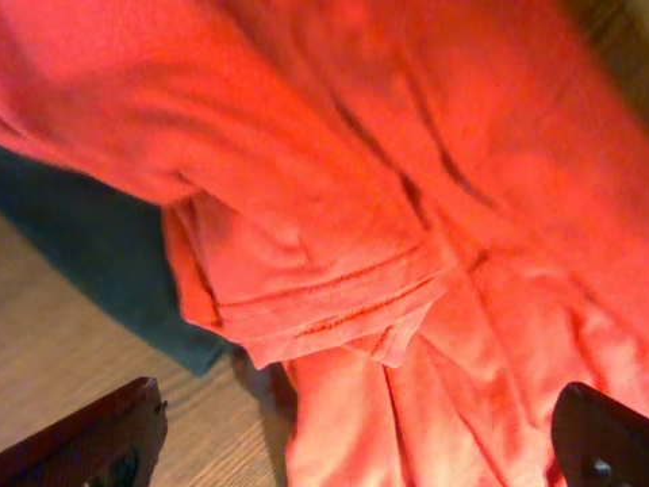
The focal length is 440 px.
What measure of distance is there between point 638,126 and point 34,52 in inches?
11.20

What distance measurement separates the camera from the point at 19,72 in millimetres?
167

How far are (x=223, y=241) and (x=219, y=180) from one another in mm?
23

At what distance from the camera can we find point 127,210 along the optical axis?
0.614 ft

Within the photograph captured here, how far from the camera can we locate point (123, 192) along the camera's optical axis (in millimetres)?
185

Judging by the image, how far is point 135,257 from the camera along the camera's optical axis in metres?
0.187

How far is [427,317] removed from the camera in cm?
20.6

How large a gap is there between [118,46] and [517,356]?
0.755 feet

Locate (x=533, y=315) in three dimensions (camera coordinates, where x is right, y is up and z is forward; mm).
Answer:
(109, -38, 220)

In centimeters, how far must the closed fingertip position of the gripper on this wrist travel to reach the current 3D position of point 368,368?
11.0

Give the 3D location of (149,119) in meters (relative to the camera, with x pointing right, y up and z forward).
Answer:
(-0.067, 0.048, 0.175)

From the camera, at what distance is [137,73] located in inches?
6.92

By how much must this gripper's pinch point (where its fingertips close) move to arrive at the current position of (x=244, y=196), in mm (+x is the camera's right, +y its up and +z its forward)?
(-38, 52, 77)

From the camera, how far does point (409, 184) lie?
0.667 feet

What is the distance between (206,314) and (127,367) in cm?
5.2

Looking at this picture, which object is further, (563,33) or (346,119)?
(563,33)

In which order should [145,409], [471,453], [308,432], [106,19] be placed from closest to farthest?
[145,409] < [106,19] < [308,432] < [471,453]

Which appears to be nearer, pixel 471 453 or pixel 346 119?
pixel 346 119

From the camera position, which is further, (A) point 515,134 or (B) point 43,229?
(A) point 515,134

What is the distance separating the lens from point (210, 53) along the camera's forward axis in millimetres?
180

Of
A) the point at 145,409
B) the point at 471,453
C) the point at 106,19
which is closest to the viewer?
the point at 145,409

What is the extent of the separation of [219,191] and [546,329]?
0.581 ft

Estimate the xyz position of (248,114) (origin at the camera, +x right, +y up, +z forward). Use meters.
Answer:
(-0.030, 0.051, 0.177)

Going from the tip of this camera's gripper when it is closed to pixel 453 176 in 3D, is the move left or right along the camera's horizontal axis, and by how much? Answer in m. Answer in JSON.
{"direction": "right", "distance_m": 0.055}

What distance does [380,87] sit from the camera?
0.194m

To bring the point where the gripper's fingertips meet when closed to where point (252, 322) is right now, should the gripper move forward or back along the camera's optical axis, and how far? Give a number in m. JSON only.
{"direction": "forward", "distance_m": 0.081}

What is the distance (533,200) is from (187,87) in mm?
168
